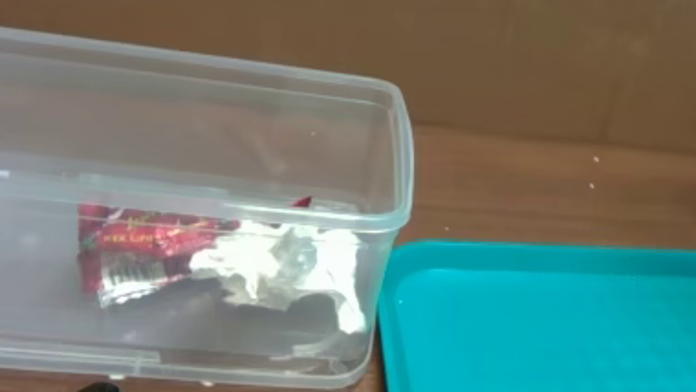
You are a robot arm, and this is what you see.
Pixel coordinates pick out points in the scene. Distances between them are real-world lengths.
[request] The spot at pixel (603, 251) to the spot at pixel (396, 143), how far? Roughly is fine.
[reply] 8 in
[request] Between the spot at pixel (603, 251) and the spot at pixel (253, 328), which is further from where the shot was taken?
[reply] the spot at pixel (603, 251)
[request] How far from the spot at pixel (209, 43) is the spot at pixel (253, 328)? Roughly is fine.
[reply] 14 in
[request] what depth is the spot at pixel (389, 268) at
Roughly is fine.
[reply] 15 in
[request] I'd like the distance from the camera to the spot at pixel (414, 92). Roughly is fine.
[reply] 24 in
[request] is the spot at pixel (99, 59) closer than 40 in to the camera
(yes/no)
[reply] yes
